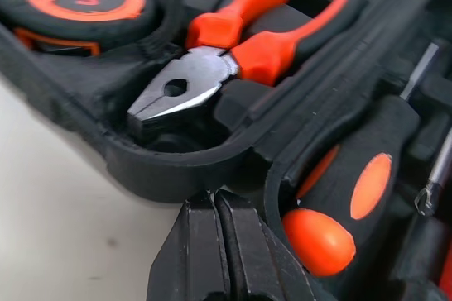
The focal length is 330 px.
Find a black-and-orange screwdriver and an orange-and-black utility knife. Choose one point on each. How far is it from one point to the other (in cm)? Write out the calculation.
Black-and-orange screwdriver: at (344, 195), depth ≈ 9.6 cm
Orange-and-black utility knife: at (55, 18), depth ≈ 11.1 cm
Offset in the image plane ≈ 11.0 cm
Depth offset = 11.1 − 9.6 = 1.5 cm
Straight-line distance = √(offset in the image plane² + depth offset²) = √(11.0² + 1.5²) = 11.1 cm
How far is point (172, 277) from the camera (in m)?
0.062
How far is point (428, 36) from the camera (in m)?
0.170
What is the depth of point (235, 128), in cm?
10.5
